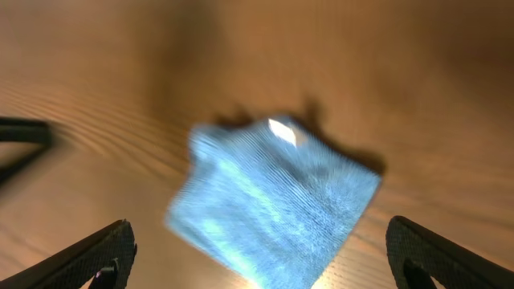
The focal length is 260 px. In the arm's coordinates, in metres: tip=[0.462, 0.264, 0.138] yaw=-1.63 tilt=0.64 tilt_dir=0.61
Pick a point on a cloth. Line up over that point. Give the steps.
Cloth: pixel (268, 205)
Going straight down, the gripper lands at: (320, 196)
Gap right in the image ≈ -0.042 m
Gap up in the image ≈ -0.008 m
Image right, in the arm's axes = (cos(yaw), sin(yaw)) = (cos(-1.63), sin(-1.63)) = (-0.059, -0.998)
Image up, in the arm's axes = (-sin(yaw), cos(yaw)) = (0.998, -0.059)
Move = gap right × image right + gap up × image up = -0.042 × (-0.059, -0.998) + (-0.008) × (0.998, -0.059) = (-0.006, 0.042) m
Target = tip + move = (0.462, 0.264) + (-0.006, 0.042) = (0.456, 0.306) m
Length of the move = √((-0.006)² + 0.042²) = 0.042 m
Lined up already (within 0.02 m)? 0.042 ≥ 0.02, so no
